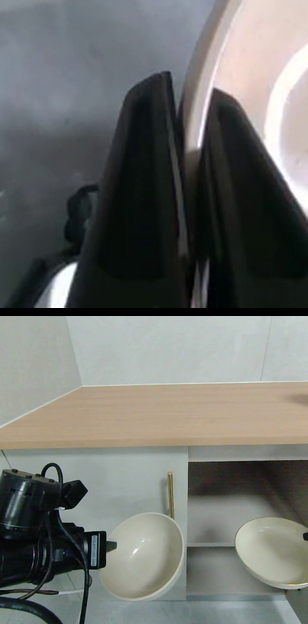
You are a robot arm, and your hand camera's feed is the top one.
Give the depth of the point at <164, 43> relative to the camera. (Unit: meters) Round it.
0.78 meters
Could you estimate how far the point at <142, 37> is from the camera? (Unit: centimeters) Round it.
77 centimeters
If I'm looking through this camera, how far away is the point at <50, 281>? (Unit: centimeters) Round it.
49 centimeters
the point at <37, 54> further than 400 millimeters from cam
Yes
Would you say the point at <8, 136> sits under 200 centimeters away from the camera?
Yes
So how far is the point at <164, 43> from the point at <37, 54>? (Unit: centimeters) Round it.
17 centimeters
